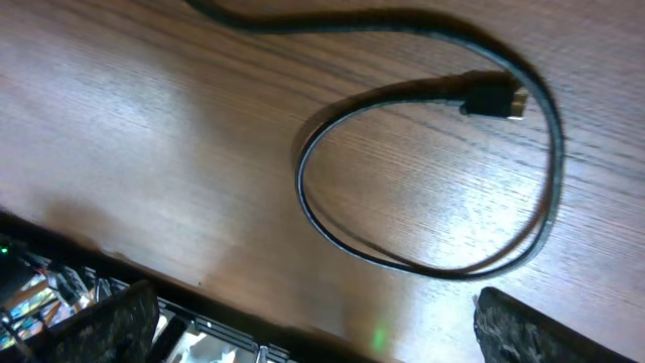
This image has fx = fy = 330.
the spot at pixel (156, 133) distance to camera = 25 centimeters
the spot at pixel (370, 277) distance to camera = 28 centimeters
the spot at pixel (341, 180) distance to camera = 22 centimeters
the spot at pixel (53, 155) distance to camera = 32 centimeters
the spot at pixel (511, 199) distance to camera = 19 centimeters
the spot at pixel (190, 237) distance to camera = 33 centimeters
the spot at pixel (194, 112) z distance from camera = 22 centimeters
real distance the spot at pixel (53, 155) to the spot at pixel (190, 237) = 15 centimeters
